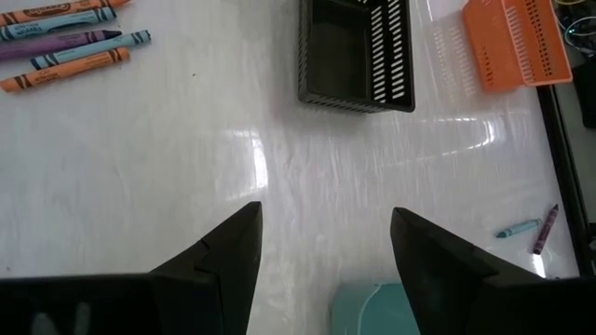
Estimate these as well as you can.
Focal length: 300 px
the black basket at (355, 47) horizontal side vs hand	Right
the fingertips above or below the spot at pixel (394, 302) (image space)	Above
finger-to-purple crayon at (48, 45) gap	24 cm
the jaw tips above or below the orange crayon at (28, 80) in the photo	Below
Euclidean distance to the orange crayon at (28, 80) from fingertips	24 cm
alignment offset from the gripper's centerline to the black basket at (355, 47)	5 cm to the right, 6 cm up
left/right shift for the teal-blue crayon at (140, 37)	14 cm to the left
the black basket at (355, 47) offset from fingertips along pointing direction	27 cm
